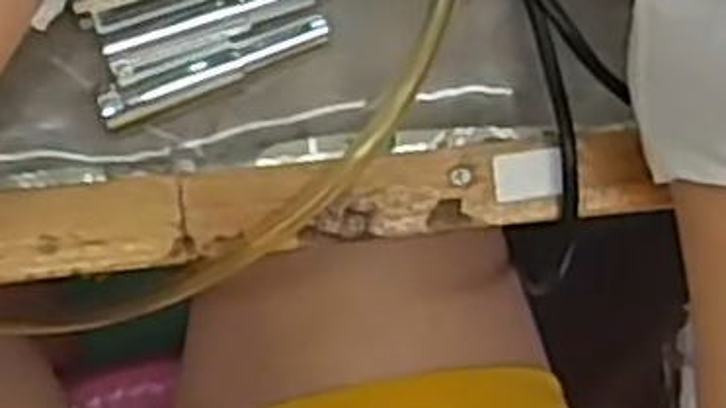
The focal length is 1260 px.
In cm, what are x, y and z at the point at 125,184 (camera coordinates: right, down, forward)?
(-7.6, -0.6, 40.5)

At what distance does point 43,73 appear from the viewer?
1.406 ft

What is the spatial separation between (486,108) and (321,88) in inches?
2.31

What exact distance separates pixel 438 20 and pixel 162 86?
0.093 metres

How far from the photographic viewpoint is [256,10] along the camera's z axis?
42.3 centimetres

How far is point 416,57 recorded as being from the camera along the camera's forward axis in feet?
1.348

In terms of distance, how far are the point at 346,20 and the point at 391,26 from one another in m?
0.016

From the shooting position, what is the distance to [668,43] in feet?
1.185

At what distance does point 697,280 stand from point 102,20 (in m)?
0.214

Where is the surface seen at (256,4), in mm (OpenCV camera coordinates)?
(-36, -67, 423)

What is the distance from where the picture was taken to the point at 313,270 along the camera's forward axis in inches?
20.98

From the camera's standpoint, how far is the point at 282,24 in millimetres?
428

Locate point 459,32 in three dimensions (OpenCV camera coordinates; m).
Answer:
(0.034, -0.060, 0.443)

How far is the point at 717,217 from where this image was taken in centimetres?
40.0

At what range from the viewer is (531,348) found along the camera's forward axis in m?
0.582

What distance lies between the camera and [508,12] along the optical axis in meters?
0.440

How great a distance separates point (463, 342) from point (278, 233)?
18.2 cm

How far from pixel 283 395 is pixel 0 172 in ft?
0.555
